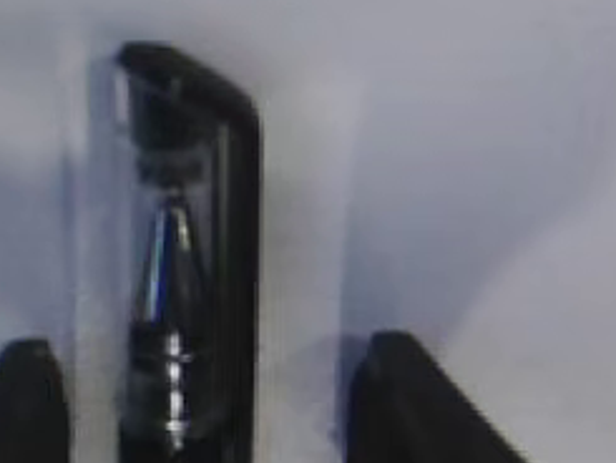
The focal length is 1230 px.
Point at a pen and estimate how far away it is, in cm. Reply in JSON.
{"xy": [192, 124], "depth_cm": 10.9}
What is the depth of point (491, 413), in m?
0.122
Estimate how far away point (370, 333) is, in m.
0.120
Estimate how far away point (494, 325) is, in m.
0.119
